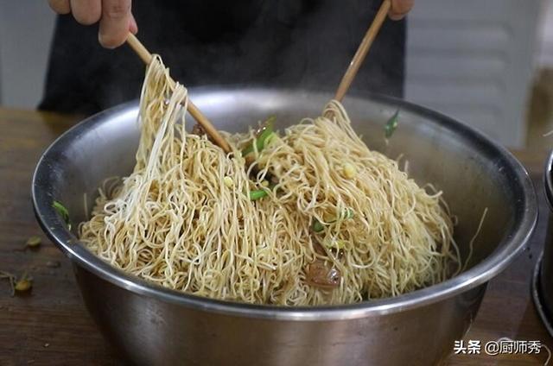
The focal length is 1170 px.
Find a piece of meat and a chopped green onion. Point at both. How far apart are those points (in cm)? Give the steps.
Piece of meat: pixel (322, 271), depth: about 83.5 cm
Chopped green onion: pixel (343, 216), depth: about 84.5 cm
Difference in the image plane: about 4.2 cm
Depth difference = 84.5 - 83.5 = 1.0 cm
Straight-line distance = sqrt(difference in the image plane^2 + depth difference^2) = sqrt(4.2^2 + 1.0^2) = 4.3 cm
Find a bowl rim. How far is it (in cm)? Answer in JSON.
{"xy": [299, 312], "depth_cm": 71.1}
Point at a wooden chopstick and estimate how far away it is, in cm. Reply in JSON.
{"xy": [191, 104], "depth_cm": 87.5}
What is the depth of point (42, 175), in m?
0.833
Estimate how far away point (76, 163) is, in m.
0.890
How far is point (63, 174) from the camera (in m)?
0.864
